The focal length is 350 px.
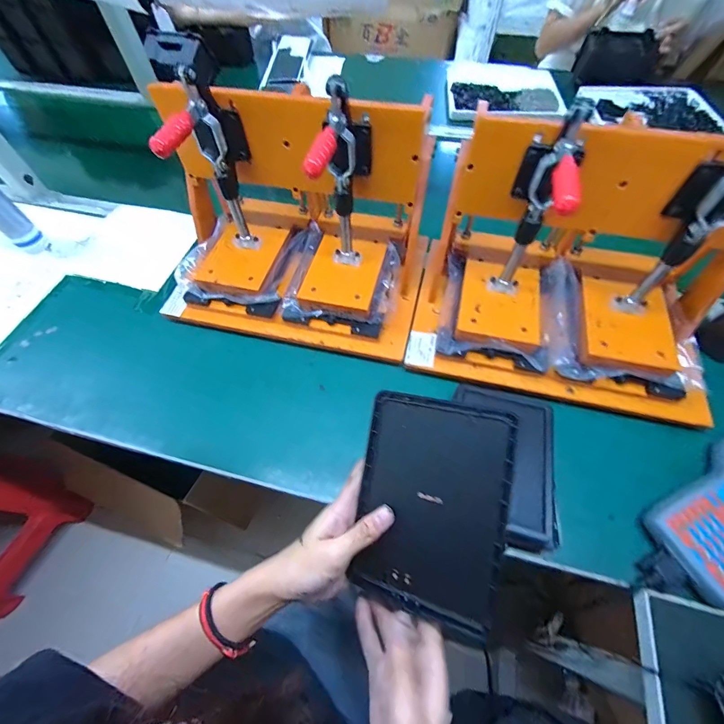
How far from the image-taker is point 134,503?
1.18m

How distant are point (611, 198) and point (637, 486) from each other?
329 millimetres

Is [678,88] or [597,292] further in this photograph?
[678,88]

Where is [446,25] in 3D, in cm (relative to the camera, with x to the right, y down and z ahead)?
(46.0, -182.8, 187.7)

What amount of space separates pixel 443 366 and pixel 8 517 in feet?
4.03

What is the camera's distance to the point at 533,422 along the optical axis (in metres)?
0.42

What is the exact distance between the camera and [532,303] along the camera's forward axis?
46.5 centimetres

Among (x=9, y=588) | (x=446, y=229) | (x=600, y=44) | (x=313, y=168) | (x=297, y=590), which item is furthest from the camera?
(x=9, y=588)

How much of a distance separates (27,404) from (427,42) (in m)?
2.47

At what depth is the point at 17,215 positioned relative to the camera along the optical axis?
610mm

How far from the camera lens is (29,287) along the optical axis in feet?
2.11

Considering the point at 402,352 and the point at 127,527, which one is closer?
the point at 402,352

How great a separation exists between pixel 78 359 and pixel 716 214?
0.80m

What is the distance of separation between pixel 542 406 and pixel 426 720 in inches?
13.17

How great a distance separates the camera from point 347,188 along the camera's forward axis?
1.363 feet

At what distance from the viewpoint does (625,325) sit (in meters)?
0.44

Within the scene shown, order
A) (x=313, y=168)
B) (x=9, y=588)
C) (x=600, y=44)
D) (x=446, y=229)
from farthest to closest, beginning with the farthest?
1. (x=9, y=588)
2. (x=600, y=44)
3. (x=446, y=229)
4. (x=313, y=168)

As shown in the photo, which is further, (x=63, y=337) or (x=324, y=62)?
(x=324, y=62)

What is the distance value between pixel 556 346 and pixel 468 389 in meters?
0.13

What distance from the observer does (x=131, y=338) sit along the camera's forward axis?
1.771 feet

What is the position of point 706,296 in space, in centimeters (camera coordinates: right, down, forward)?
(43.0, -8.2, 43.1)

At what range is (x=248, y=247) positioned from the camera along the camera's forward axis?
53.3cm

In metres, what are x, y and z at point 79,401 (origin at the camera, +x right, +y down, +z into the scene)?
(-0.390, 0.054, 0.477)
